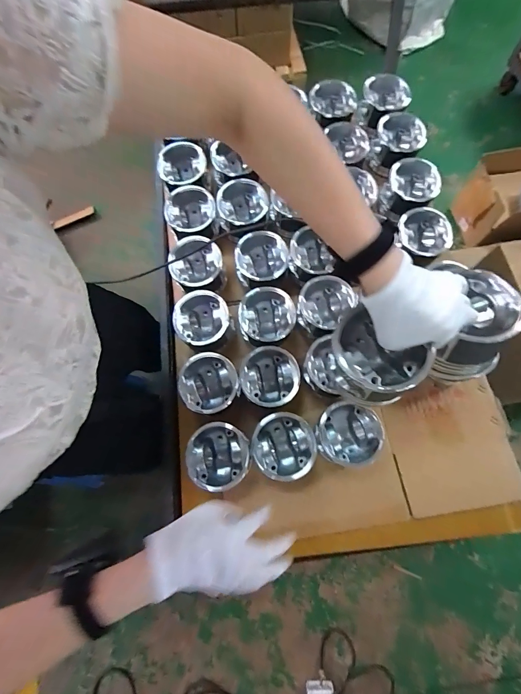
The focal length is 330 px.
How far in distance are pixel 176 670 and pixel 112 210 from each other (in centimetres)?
182.5

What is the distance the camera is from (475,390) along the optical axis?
0.69 meters

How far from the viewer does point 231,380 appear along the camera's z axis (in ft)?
2.01

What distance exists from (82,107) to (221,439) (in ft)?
1.80

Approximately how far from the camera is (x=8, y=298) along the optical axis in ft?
0.73

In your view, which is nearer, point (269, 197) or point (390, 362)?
point (390, 362)

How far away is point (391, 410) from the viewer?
26.85 inches

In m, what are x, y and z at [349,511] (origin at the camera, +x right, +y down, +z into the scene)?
(0.166, 0.308, 0.607)

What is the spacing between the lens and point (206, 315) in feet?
2.33

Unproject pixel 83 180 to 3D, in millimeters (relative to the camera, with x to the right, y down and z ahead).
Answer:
(-734, -689, 1349)

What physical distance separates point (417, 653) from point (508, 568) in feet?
1.54

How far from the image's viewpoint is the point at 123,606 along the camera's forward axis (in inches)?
13.82

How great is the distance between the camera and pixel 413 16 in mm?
1739

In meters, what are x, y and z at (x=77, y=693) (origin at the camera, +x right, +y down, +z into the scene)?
(-0.649, 1.228, 1.151)

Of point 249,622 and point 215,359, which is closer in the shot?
point 215,359

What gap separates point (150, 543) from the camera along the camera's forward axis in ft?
1.27

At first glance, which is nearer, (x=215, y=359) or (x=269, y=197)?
(x=215, y=359)

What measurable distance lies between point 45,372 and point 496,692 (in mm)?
1827

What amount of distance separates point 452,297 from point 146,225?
1.42m

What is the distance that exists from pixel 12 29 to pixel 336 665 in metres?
1.67

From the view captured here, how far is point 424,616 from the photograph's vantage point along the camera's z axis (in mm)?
1188

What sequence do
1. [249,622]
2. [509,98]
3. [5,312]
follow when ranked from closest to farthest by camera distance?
1. [5,312]
2. [249,622]
3. [509,98]

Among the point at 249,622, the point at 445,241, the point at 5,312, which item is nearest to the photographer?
the point at 5,312
